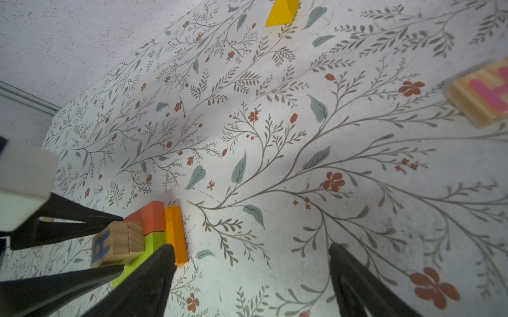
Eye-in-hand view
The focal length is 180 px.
If y counts upward from the bottom of the image, does max(y of the yellow triangular block at (283, 13), y of the tan block at (110, 242)) equal the y of the yellow triangular block at (283, 13)?
A) yes
B) no
A
A tight bounding box around the yellow triangular block at (283, 13) must grow to also include the tan block at (110, 242). Which side edge has to be pushed outward, the right or left one?
A) right
B) left
B
If the yellow triangular block at (283, 13) tows the tan block at (110, 242) behind it, which way is the pair heading in the image, right or left?
A) right
B) left
A
